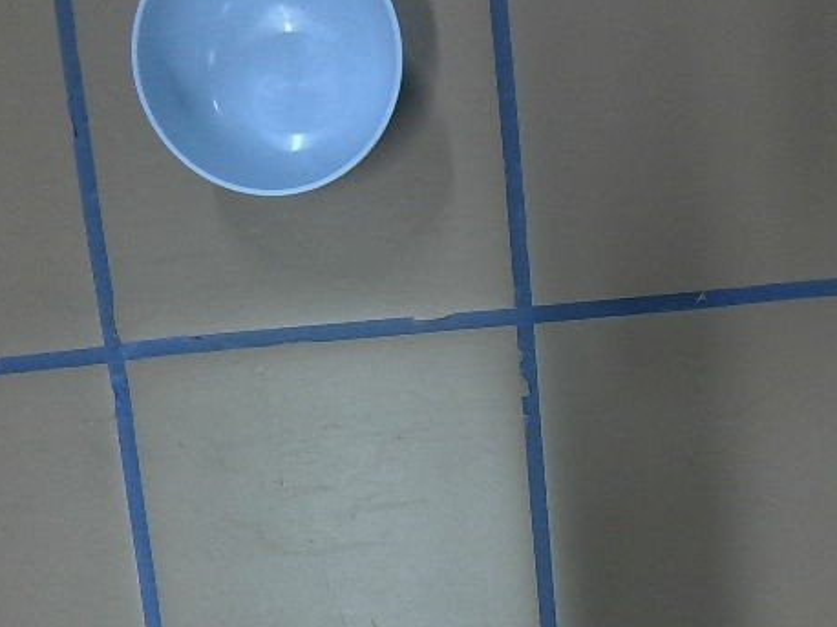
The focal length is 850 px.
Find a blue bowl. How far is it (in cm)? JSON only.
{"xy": [269, 79], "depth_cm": 46.6}
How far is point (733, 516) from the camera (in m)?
0.505
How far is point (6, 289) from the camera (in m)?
0.494
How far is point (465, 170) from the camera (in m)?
0.479
